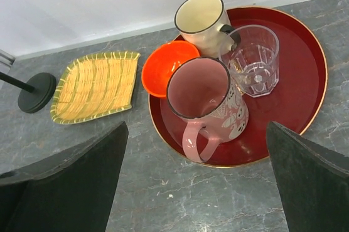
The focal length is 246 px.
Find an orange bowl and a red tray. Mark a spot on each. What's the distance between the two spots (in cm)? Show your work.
Orange bowl: pixel (160, 71), depth: about 44.8 cm
Red tray: pixel (307, 86), depth: about 37.5 cm
Difference in the image plane: about 24.0 cm
Depth difference = 44.8 - 37.5 = 7.3 cm
Distance = sqrt(difference in the image plane^2 + depth difference^2) = sqrt(24.0^2 + 7.3^2) = 25.1 cm
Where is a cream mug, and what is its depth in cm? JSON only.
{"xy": [199, 21], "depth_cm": 44.2}
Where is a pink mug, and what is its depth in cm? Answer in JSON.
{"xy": [207, 102], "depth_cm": 39.4}
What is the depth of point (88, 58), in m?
0.56
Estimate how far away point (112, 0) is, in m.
0.54
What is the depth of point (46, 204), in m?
0.07
